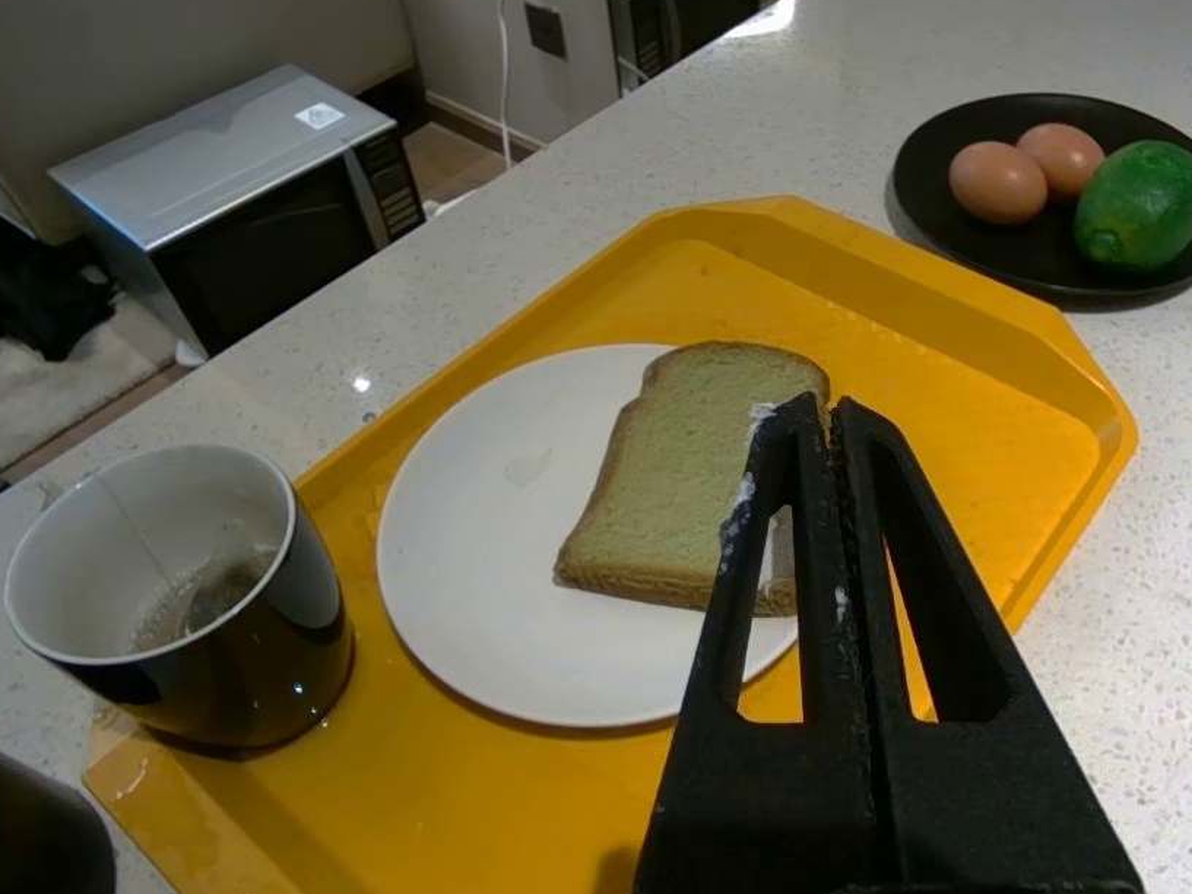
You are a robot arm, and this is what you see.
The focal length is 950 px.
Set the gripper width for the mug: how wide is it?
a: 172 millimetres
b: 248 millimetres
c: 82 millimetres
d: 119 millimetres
d: 119 millimetres
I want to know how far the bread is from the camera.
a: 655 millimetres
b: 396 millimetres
b: 396 millimetres
